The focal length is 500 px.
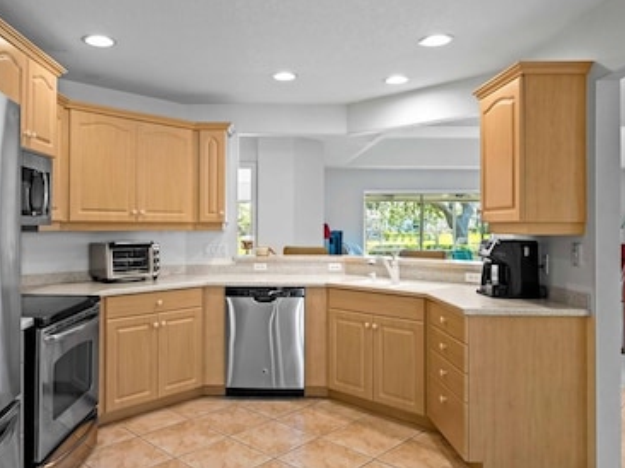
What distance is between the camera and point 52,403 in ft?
7.57

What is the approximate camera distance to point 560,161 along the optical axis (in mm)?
2737

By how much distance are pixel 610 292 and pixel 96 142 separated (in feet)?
10.5

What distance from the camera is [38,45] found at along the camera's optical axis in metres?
2.88

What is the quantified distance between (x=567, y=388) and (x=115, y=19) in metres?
3.03

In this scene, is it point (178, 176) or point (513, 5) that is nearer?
point (513, 5)

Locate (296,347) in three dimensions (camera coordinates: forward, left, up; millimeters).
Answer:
(3748, 139, -840)

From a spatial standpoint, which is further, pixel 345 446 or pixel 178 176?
pixel 178 176

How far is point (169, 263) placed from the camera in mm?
4230

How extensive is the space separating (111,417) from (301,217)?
13.4ft

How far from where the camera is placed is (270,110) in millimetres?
4464

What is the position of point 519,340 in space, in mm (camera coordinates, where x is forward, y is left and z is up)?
(2700, -1041, -543)

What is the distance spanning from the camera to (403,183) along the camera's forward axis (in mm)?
9368

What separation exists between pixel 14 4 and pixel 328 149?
5.14m

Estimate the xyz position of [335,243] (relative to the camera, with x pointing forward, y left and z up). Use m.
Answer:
(7.03, -0.28, -0.13)

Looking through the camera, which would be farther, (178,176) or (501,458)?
(178,176)

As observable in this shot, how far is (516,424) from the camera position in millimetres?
2696

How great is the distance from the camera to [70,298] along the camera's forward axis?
2.77 m

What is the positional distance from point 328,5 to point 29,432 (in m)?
2.47

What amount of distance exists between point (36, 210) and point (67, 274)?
1.10m

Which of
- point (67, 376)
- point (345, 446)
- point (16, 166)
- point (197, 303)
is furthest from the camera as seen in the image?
point (197, 303)

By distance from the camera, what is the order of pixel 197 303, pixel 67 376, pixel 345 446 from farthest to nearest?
pixel 197 303, pixel 345 446, pixel 67 376

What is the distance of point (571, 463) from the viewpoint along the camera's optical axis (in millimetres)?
2702
